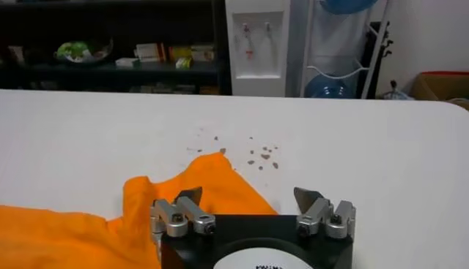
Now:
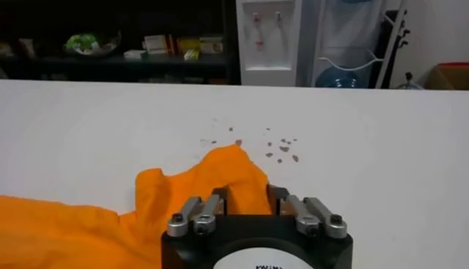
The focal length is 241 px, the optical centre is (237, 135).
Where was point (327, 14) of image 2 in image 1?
[314, 24]
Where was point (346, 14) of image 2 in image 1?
[333, 24]
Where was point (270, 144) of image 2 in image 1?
[252, 152]
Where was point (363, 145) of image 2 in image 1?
[338, 153]
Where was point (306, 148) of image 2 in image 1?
[286, 155]
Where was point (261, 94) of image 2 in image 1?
[246, 104]
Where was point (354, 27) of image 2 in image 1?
[341, 37]
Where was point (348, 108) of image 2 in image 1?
[327, 117]
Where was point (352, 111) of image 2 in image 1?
[331, 120]
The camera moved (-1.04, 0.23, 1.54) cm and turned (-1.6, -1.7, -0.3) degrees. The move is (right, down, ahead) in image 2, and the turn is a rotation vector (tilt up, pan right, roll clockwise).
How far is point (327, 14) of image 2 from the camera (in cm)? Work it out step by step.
In image 1: (314, 24)
Lens distortion: small
Without the rotation = (314, 24) rotated by (1.6, 1.7, 0.3) degrees = (324, 15)
Parallax in x = 324 - 327 = -3 px, too small to triangulate
Depth by eye: about 138.8 cm
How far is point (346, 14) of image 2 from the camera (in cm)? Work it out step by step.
In image 1: (333, 24)
Lens distortion: small
Without the rotation = (333, 24) rotated by (1.6, 1.7, 0.3) degrees = (343, 15)
Parallax in x = 343 - 346 = -3 px, too small to triangulate
Depth by eye: about 137.3 cm
